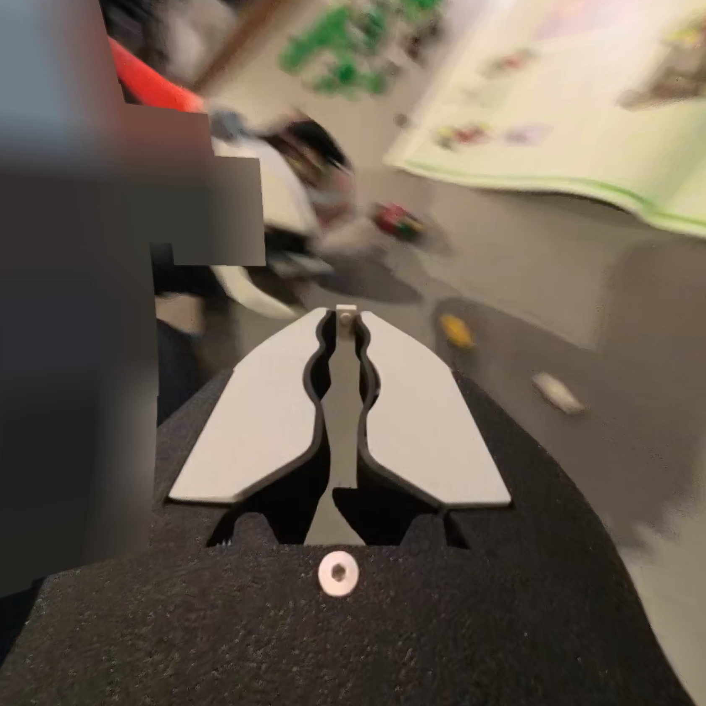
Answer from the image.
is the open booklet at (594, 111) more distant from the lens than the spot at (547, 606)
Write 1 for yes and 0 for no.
1
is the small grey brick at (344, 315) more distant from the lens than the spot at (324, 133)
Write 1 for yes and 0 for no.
0
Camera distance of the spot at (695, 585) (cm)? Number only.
14.9
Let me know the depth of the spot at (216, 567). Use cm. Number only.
5.1
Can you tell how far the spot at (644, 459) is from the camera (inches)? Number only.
6.5
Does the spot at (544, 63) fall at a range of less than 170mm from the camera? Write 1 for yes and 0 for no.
0
